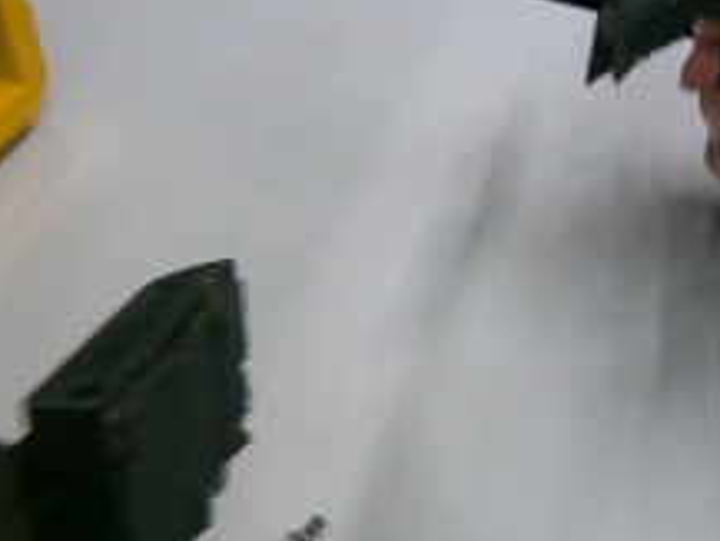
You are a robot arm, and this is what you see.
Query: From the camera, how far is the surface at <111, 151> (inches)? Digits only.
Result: 11.7
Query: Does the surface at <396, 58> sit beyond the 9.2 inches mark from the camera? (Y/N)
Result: Y
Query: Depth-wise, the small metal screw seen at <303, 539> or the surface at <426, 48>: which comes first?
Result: small metal screw seen at <303, 539>
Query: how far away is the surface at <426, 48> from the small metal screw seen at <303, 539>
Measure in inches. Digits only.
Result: 10.7
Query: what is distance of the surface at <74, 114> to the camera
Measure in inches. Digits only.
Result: 12.3
